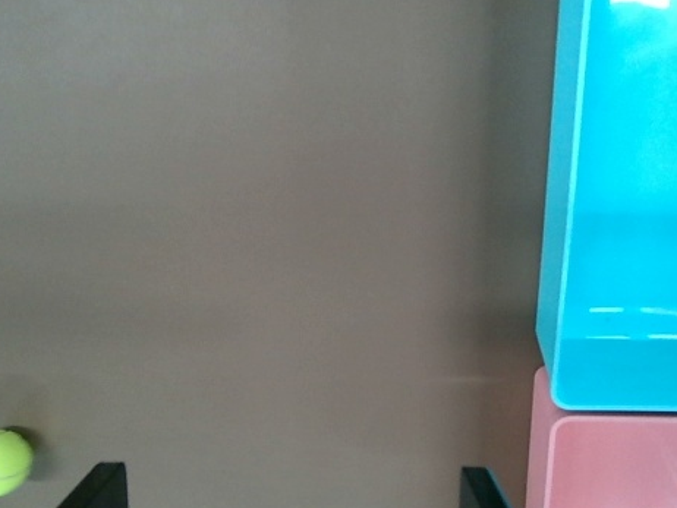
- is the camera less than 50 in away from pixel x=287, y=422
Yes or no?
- yes
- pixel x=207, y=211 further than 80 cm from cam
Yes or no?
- no
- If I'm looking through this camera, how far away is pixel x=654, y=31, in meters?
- 0.427 m
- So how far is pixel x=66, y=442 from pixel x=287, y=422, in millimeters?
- 242 mm
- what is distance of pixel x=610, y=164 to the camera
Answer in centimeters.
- 45.6 cm
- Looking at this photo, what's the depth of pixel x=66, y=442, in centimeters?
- 58.8 cm
